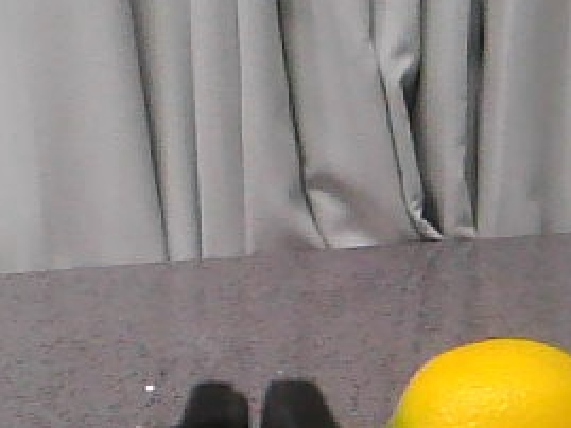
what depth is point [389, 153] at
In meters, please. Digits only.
0.755
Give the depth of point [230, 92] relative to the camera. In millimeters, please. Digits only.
726
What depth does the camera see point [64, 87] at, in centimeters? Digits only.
71.2
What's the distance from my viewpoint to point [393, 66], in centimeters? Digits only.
72.1
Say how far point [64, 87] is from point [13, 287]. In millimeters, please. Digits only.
142
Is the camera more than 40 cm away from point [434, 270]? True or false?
True.
